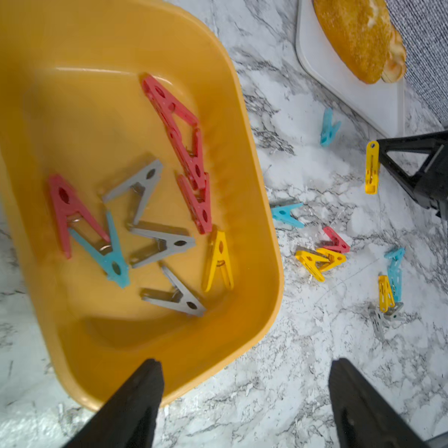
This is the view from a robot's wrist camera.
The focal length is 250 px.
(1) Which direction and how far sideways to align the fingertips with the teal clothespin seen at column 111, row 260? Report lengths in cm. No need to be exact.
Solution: left 10 cm
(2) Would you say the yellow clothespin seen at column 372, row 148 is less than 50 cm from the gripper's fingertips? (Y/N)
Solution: Y
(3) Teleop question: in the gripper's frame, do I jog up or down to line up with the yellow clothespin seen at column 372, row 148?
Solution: up
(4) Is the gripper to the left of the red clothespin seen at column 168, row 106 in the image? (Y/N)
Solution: N
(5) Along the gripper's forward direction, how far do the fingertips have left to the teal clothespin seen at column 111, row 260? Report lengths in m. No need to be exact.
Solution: approx. 0.09 m
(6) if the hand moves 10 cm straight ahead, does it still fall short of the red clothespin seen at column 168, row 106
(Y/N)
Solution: Y
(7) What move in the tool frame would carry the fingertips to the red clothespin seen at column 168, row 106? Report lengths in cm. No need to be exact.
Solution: left 6 cm, up 8 cm and forward 18 cm
